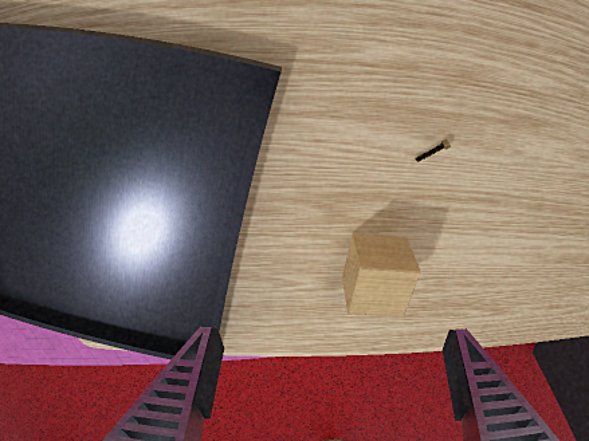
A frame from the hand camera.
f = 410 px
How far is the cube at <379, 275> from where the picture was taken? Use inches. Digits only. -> 9.9
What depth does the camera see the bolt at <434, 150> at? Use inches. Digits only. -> 9.7
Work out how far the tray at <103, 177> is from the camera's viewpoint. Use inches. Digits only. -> 10.0
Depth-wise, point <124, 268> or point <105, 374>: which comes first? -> point <124, 268>
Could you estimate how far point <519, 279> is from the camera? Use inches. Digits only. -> 12.2
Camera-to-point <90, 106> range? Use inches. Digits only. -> 9.0
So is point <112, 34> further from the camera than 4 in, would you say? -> yep
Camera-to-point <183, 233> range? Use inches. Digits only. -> 10.9
